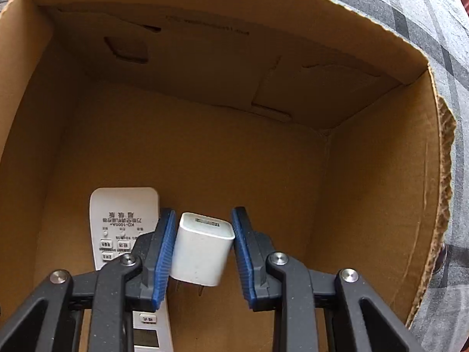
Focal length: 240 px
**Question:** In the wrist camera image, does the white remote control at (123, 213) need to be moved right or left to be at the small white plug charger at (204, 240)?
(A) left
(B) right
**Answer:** (B)

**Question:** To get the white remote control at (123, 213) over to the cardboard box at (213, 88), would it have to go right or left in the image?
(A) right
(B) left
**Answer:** (A)

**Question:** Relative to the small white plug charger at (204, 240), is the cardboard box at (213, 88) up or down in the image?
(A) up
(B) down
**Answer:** (A)

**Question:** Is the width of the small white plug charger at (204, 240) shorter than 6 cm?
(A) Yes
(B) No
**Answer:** (A)

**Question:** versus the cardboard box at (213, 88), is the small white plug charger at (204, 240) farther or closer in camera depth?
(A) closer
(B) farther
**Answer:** (A)

